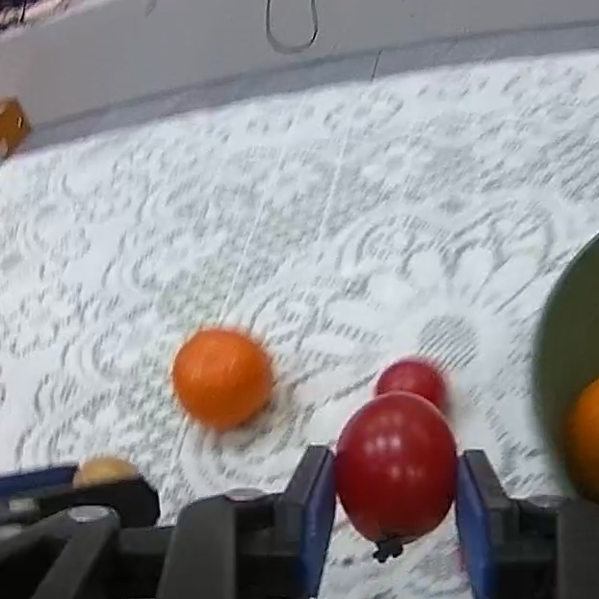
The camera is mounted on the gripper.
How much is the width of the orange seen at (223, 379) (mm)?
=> 43
